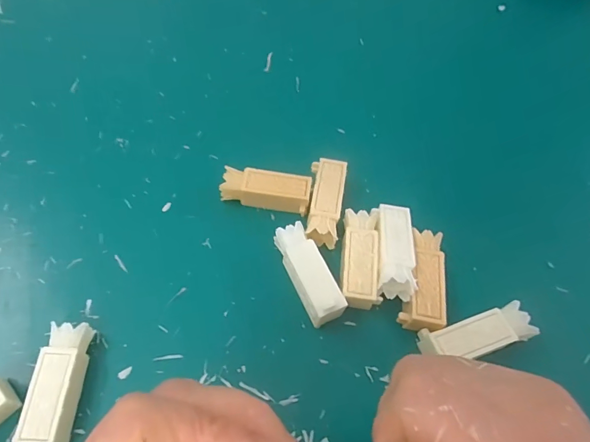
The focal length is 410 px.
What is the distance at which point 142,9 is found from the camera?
1.299 feet

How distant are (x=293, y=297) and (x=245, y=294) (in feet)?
0.100

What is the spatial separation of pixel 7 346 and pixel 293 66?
0.304 m

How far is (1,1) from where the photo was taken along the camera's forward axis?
15.04 inches

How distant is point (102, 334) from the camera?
23.2 centimetres

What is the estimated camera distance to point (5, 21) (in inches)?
14.50

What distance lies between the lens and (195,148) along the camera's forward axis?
0.311 m

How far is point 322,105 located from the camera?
347mm

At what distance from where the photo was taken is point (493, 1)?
437mm

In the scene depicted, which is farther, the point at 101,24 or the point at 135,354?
the point at 101,24

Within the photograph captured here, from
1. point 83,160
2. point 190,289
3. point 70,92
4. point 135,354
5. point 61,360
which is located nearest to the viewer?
point 61,360

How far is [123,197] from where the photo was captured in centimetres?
28.3

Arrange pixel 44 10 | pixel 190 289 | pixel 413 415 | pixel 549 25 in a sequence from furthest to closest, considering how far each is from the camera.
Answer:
1. pixel 549 25
2. pixel 44 10
3. pixel 190 289
4. pixel 413 415

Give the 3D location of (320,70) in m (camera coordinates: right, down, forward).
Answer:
(0.022, -0.134, 0.368)

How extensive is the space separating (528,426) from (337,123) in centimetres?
25.8

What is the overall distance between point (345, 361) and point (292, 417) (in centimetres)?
4.4

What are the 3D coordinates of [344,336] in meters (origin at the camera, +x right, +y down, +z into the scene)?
(0.029, 0.069, 0.249)

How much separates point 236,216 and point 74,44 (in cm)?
24.1

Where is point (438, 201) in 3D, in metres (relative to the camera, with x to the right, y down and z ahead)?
(0.118, -0.016, 0.349)

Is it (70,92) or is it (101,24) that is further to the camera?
(101,24)

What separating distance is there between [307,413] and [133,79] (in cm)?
29.7

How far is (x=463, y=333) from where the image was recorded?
236mm

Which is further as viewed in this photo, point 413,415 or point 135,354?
point 135,354
